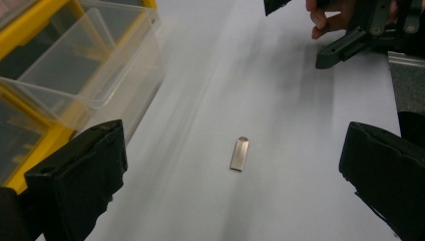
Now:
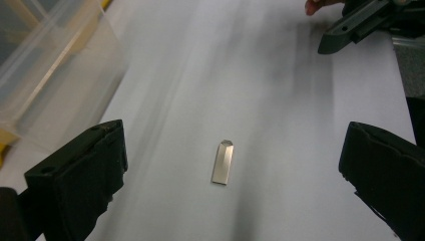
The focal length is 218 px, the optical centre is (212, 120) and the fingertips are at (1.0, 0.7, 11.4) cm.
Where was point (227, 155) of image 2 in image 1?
[243, 148]
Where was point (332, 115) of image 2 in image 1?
[331, 121]
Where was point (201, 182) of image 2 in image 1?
[222, 168]
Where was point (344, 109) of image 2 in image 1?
[342, 116]
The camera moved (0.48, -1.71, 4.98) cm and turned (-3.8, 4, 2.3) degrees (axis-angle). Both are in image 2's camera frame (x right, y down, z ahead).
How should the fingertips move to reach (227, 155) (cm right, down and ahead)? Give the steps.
Same point in image 1: (243, 148)
Lens distortion: small
Without the rotation = (243, 148) rotated by (3.8, -4, -2.3) degrees = (228, 132)
Parallax in y = 132 - 155 = -23 px
Pixels from centre = 132 - 120 = 12 px
Depth = (focal length * move down - pixels from centre * move ahead) / parallax = (218 * (-1.71) - 12 * 4.98) / (-23) = (-372.78 - 59.76) / (-23) = -432.54 / (-23) = 18.8 cm
Right of the camera = (x - centre x) * depth / focal length = (227 - 212) * 18.8 / 218 = 1.3 cm
Down from the camera = (y - centre y) * depth / focal length = (155 - 120) * 18.8 / 218 = 3.0 cm
From the fingertips = (right, down, depth) - fingertips = (1.3, 3.0, 18.8) - (1.0, 0.7, 11.4) = (0.3, 2.3, 7.4) cm
Is that point where the fingertips would close? no
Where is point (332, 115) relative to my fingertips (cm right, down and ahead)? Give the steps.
Same point in image 1: (331, 121)
Lens distortion: small
Without the rotation = (331, 121) rotated by (3.8, -4, -2.3) degrees = (312, 102)
Parallax in x = 312 - 332 = -20 px
Pixels from centre = 312 - 212 = 100 px
Depth = (focal length * move right - pixels from centre * move ahead) / parallax = (218 * 0.48 - 100 * 4.98) / (-20) = (104.64 - 498) / (-20) = -393.36 / (-20) = 19.7 cm
Right of the camera = (x - centre x) * depth / focal length = (332 - 212) * 19.7 / 218 = 10.8 cm
Down from the camera = (y - centre y) * depth / focal length = (115 - 120) * 19.7 / 218 = -0.5 cm
From the fingertips = (right, down, depth) - fingertips = (10.8, -0.5, 19.7) - (1.0, 0.7, 11.4) = (9.8, -1.2, 8.3) cm
Is that point where the fingertips would close? no
